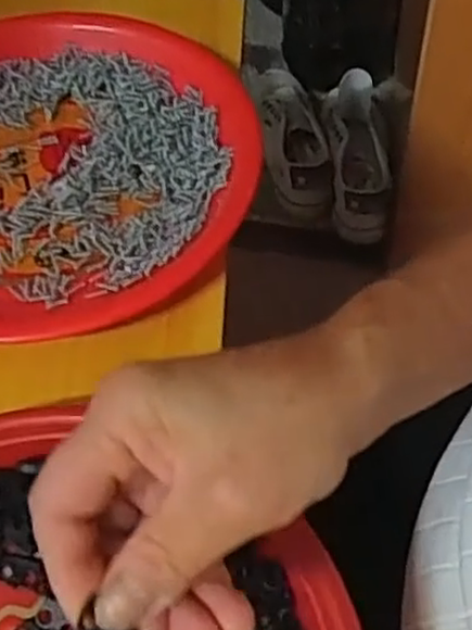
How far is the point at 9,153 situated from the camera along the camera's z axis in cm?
44.9

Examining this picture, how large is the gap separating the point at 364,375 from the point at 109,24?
335mm

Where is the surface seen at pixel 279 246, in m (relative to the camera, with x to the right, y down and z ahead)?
(0.057, -0.087, 0.975)

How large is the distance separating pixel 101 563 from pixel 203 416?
5.6 cm

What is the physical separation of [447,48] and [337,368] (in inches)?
21.95

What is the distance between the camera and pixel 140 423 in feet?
0.754

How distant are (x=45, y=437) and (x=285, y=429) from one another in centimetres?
15.1

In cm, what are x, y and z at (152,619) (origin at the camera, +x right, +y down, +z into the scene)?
(-2.4, 9.0, 23.4)

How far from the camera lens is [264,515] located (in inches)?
8.89

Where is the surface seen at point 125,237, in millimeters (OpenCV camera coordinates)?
(-57, -41, 412)

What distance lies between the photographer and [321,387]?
0.229m

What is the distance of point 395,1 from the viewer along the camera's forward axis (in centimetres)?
101.3

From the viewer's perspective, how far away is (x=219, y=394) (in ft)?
0.746

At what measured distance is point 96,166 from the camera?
43.3 centimetres

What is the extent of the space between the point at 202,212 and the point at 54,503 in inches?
8.57

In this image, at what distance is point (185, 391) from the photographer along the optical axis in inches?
9.04

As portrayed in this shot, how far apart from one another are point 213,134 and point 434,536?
0.245 metres

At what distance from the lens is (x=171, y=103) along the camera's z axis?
45.8 cm
